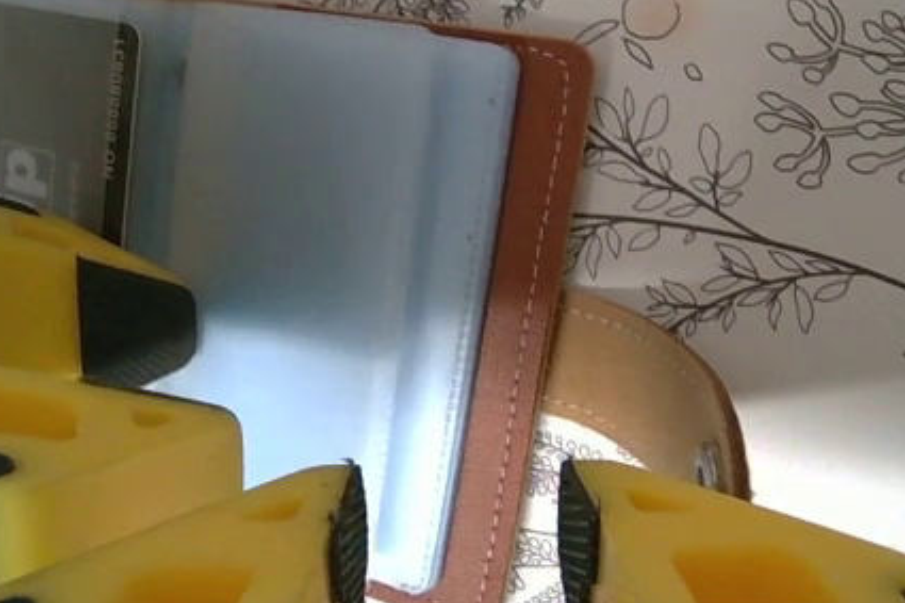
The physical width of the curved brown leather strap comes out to two centimetres.
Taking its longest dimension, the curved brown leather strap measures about three centimetres.
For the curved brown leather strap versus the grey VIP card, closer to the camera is the curved brown leather strap.
